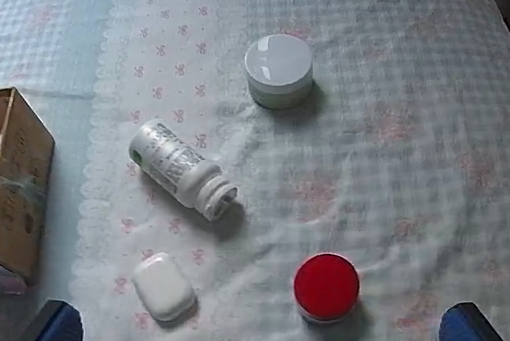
The white bottle is the destination. Which way should the small red-topped tin near [328, 278] be pushed: left or right?
Answer:
Left
Direction in the image for moving the small red-topped tin near [328, 278] to the white bottle? Answer up or down.
Answer:
Up
Which is it in the photo: is the small red-topped tin near [328, 278] up or down from the white lid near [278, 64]?
Answer:
Down
